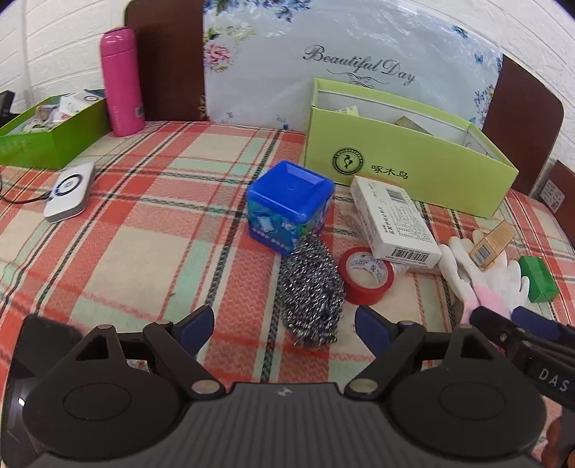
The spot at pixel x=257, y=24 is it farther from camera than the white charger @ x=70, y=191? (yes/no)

Yes

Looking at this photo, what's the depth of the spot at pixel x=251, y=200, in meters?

0.203 meters.

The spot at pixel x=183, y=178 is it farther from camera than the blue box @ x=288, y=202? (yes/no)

Yes

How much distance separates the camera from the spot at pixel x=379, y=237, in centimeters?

Around 20.3 centimeters.

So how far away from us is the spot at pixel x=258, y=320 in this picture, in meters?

0.186 meters from the camera.

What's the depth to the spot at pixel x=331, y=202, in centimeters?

Roughly 28.0 centimeters from the viewpoint.

